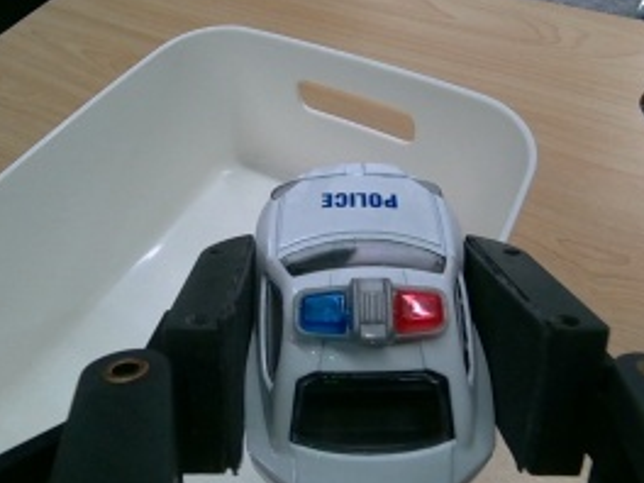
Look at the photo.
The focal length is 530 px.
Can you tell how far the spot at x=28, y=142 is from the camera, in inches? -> 15.5
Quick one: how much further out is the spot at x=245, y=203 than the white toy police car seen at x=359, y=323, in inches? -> 9.7
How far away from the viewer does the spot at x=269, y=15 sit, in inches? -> 17.7
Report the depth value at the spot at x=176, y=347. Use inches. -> 2.8
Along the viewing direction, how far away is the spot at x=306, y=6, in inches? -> 17.7
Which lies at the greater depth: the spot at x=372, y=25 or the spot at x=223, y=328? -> spot at x=372, y=25
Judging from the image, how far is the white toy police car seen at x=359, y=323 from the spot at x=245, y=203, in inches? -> 10.0
